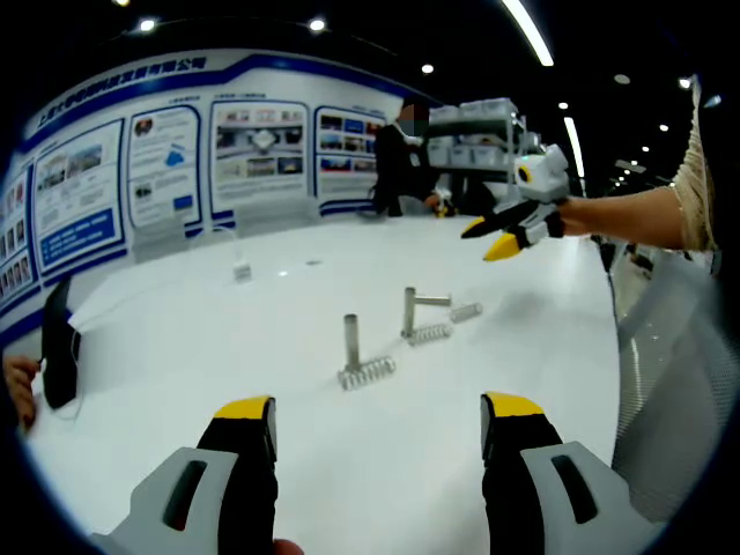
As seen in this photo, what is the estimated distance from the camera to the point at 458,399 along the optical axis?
182 millimetres

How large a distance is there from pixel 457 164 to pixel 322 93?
1640 millimetres

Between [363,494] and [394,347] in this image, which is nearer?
[363,494]

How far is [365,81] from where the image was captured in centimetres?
204.8

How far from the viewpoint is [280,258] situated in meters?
0.597

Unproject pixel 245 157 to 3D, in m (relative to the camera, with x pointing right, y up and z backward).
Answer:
(-1.076, 1.054, -1.658)

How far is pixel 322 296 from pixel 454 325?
8.07 inches

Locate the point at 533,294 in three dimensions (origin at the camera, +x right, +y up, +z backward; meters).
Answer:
(0.288, -0.019, -0.376)

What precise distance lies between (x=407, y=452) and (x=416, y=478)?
0.86 inches

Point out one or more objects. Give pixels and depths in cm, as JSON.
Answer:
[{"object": "pins", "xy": [353, 342], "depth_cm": 20.8}]

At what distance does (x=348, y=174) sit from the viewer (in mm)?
2324

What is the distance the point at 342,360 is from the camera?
0.236m

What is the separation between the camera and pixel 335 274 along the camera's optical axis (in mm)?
473

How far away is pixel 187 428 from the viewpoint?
13.2 cm

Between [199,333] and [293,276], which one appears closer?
[199,333]

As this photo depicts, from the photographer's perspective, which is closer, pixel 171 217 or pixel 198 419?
pixel 198 419

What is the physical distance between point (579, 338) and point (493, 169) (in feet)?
7.761

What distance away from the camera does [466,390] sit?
0.191 m
